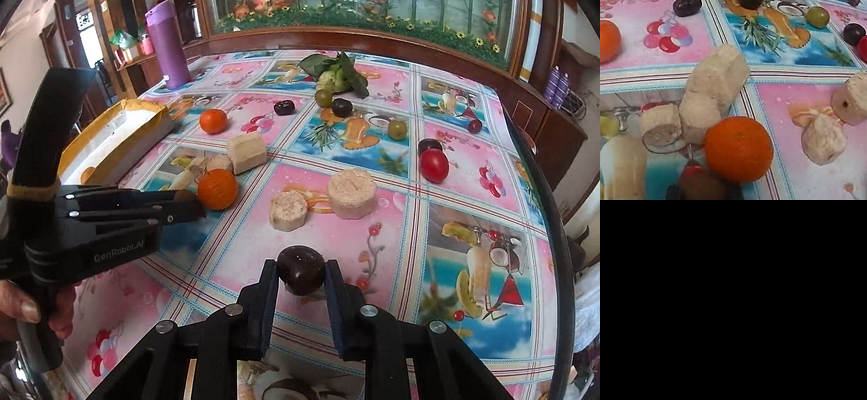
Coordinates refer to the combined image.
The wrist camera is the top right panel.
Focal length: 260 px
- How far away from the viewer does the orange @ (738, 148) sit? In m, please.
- 0.116 metres.
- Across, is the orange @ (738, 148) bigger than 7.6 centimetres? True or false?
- False.
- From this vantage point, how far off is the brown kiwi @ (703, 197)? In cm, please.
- 11.1 centimetres.
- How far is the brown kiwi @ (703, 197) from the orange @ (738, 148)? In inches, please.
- 1.1 inches.
